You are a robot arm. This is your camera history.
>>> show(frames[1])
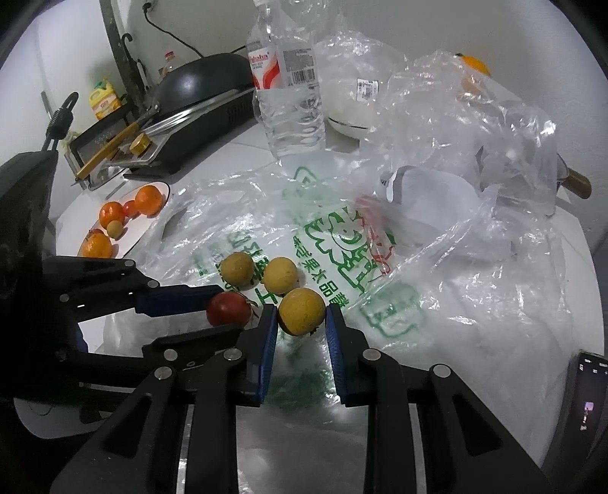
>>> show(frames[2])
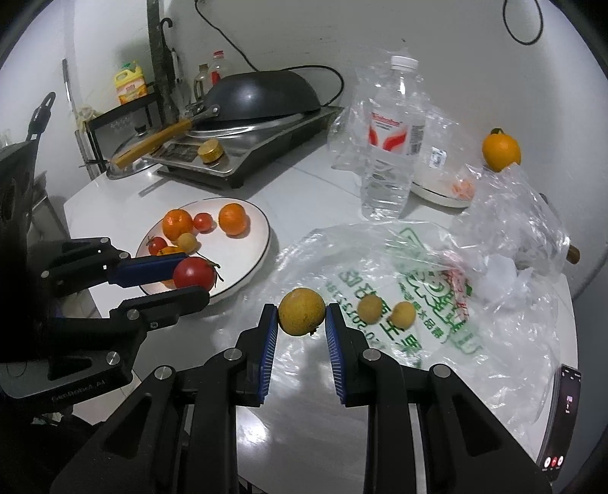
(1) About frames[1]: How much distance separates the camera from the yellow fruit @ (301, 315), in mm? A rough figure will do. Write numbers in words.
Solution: One hundred twelve millimetres.
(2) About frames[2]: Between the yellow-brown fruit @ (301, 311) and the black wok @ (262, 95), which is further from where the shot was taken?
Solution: The black wok.
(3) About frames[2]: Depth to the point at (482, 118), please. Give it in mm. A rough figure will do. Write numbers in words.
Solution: Three hundred sixty-seven millimetres.
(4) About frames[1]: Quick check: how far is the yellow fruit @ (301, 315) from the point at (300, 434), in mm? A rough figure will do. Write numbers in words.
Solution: Seventy-four millimetres.
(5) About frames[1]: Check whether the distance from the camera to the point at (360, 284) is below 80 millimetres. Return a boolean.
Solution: False
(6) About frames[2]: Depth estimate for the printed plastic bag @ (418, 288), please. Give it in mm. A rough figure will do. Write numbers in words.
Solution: Two hundred forty-one millimetres.
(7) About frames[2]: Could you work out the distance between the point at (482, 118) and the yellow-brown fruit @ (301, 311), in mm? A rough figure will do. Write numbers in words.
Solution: Six hundred seven millimetres.
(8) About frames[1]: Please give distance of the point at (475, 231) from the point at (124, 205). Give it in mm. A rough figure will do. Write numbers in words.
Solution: Four hundred four millimetres.
